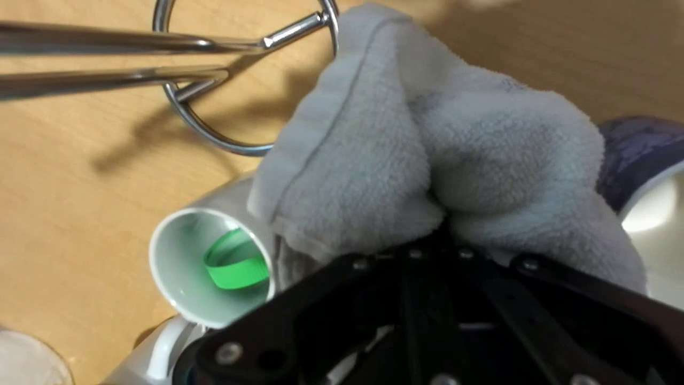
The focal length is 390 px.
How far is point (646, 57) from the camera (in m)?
0.215
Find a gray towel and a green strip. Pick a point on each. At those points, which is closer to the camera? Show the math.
Gray towel: pixel (481, 154), depth ≈ 11.6 cm
Green strip: pixel (238, 274), depth ≈ 24.2 cm
Compare the depths: 11.6 < 24.2
Closer to the camera: gray towel
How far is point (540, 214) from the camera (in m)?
0.113
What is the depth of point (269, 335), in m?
0.090
